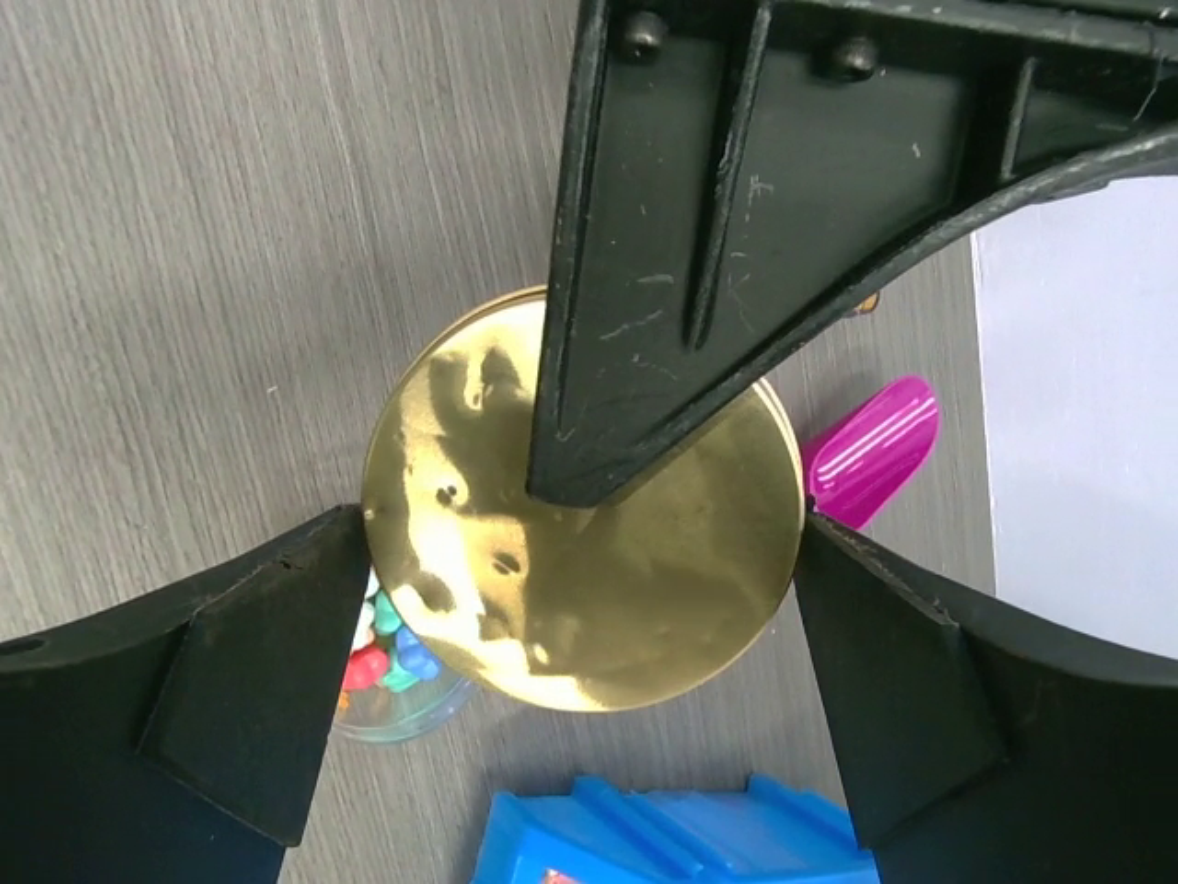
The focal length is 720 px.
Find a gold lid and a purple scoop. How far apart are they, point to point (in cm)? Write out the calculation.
Gold lid: at (615, 606), depth ≈ 13.6 cm
Purple scoop: at (860, 461), depth ≈ 43.8 cm
Offset in the image plane ≈ 16.0 cm
Depth offset = 43.8 - 13.6 = 30.2 cm
Distance = √(offset in the image plane² + depth offset²) = √(16.0² + 30.2²) = 34.2 cm
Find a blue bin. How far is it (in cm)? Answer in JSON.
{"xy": [766, 833], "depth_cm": 38.0}
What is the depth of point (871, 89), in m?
0.101
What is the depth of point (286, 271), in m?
0.292
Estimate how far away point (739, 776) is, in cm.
45.0
